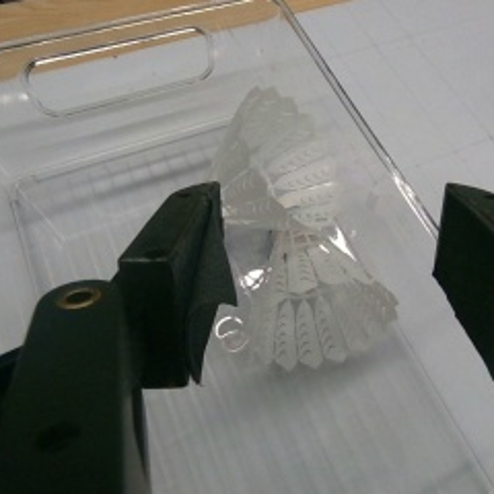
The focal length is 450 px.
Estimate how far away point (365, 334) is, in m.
0.209
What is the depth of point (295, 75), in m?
0.298
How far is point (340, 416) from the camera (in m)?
0.203
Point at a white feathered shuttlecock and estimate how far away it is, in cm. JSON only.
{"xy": [322, 311], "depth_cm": 21.7}
